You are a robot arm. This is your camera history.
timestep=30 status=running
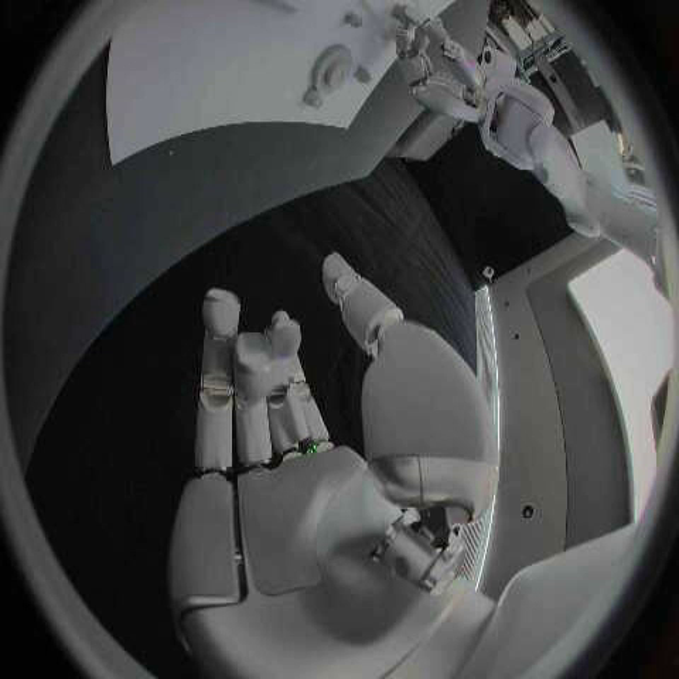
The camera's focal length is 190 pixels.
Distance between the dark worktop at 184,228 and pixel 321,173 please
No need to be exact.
349 mm
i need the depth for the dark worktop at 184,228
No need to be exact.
200 mm
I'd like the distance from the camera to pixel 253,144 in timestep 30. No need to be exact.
192 mm
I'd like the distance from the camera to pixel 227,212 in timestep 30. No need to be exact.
261 mm
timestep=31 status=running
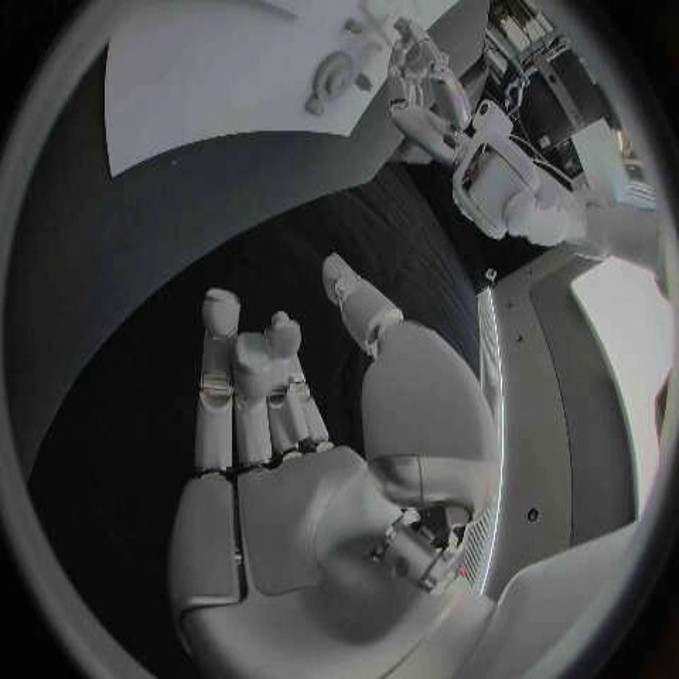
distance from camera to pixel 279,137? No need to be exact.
203 mm
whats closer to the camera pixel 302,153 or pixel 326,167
pixel 302,153
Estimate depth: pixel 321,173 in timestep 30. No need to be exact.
414 mm
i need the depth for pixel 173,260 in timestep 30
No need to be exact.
216 mm
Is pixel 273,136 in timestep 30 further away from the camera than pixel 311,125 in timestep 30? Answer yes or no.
no
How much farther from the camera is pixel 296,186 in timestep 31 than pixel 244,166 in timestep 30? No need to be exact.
138 mm
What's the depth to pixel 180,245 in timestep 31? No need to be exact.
201 mm
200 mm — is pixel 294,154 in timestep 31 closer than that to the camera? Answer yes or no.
no
